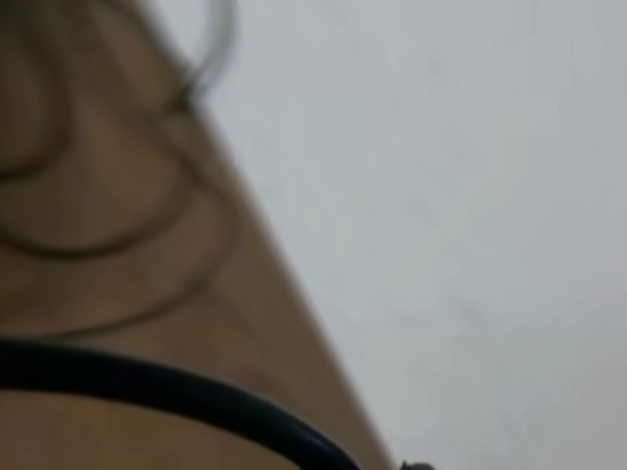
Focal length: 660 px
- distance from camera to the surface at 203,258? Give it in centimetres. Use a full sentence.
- The range from the camera to the surface at 203,258 is 51.2 cm.
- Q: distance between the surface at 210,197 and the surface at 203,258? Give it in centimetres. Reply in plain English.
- Straight-line distance, the surface at 210,197 to the surface at 203,258: 4.9 cm.
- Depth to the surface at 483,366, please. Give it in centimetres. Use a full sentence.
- The picture puts the surface at 483,366 at a depth of 53.4 cm.
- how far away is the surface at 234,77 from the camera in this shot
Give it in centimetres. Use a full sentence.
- The estimated depth of the surface at 234,77 from the camera is 47.5 cm.
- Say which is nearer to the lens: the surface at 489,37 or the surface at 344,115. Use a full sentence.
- Of the surface at 489,37 and the surface at 344,115, the shallower in depth is the surface at 489,37.
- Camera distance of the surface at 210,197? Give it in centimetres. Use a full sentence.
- The distance from the camera to the surface at 210,197 is 52.7 cm.
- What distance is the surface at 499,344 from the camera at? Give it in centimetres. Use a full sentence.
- The z-distance from the camera to the surface at 499,344 is 51.6 cm.
